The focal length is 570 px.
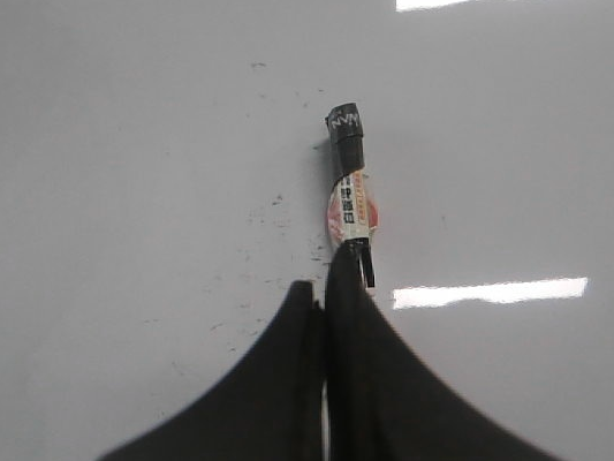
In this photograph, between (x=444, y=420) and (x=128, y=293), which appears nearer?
(x=444, y=420)

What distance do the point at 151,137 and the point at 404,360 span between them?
30.7cm

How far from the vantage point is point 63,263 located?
13.82 inches

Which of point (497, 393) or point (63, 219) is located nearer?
point (497, 393)

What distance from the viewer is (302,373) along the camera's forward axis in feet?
0.256

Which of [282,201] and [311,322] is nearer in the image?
[311,322]

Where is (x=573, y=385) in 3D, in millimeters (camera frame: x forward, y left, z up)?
(317, -147, -85)

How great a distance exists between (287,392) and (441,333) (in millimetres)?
269

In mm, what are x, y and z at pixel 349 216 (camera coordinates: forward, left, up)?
(318, -24, 8)

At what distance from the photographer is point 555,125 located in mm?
341

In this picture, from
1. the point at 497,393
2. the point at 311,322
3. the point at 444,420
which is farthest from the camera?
the point at 497,393

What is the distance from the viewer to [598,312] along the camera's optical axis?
1.060 ft

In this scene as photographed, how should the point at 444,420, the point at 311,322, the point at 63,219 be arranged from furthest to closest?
the point at 63,219
the point at 311,322
the point at 444,420

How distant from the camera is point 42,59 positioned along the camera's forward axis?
1.219 feet

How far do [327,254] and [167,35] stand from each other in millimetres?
177

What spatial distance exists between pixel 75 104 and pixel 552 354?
12.79 inches

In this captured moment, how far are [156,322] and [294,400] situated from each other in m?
0.287

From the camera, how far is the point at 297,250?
34.2cm

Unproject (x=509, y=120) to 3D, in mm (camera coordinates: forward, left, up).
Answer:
(343, -125, 68)

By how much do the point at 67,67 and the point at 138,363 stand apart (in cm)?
19.3

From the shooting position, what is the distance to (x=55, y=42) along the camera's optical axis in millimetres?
373

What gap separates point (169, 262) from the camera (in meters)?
0.346

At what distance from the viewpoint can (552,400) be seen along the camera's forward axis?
316 millimetres
